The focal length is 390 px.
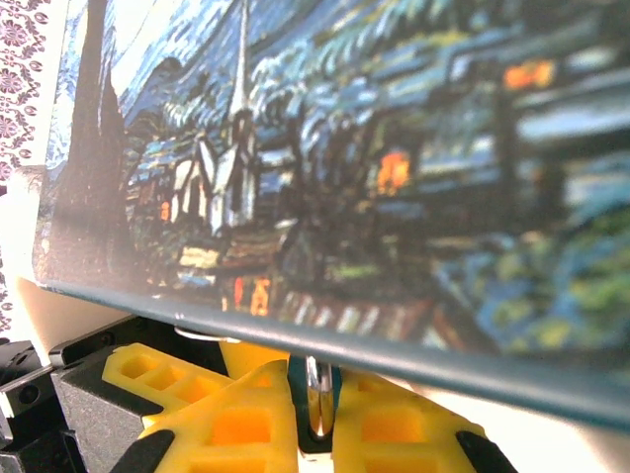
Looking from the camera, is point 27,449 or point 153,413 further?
point 27,449

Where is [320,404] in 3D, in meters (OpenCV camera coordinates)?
(0.001, 0.032, 0.073)

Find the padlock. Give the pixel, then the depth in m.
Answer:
(316,394), 0.075 m

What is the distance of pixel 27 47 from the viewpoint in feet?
1.66

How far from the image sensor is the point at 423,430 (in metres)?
0.06

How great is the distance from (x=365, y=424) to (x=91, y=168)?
0.10 metres

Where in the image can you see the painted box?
(394,177)

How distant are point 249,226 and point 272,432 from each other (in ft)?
0.12

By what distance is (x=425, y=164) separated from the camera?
0.165 ft

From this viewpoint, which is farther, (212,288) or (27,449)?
(27,449)

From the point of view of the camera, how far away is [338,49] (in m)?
0.06

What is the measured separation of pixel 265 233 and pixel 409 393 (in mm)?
42

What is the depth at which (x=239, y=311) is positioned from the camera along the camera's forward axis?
68 mm

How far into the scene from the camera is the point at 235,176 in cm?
7.3

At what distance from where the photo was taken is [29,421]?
12.8 centimetres

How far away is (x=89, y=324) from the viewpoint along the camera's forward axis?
0.475 feet

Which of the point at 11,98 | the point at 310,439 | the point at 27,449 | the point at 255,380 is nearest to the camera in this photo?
the point at 310,439

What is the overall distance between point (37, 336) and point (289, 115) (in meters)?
0.13

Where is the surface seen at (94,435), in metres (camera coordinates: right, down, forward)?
(-0.062, 0.056, 0.108)
